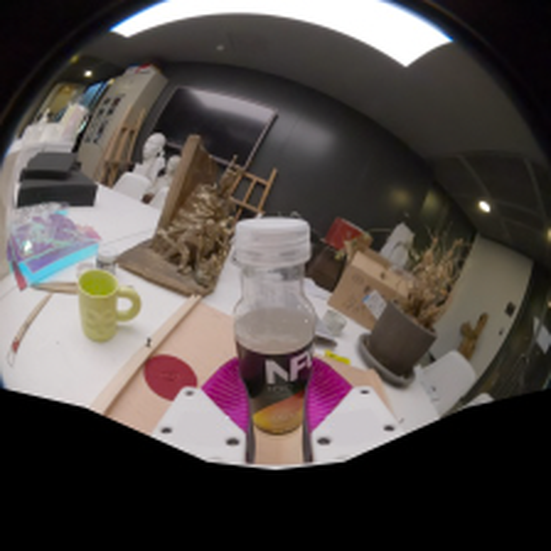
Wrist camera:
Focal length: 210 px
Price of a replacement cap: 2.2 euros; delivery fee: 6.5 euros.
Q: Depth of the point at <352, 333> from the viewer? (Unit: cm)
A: 78.5 centimetres
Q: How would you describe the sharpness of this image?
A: Slightly soft and low-resolution
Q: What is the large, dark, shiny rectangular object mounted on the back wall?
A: It looks like a flat screen, such as a television.
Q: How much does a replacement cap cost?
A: 2.2 euros
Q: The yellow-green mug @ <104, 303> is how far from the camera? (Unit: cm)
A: 23.5 centimetres
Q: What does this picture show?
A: A gripper holds a clear, white-capped bottle over a cluttered table with a mug, a potted dried plant and cardboard boxes in a dark-walled room.
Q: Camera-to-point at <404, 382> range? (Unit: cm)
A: 51.5 centimetres
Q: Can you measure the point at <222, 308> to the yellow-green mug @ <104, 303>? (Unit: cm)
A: 33.3 centimetres
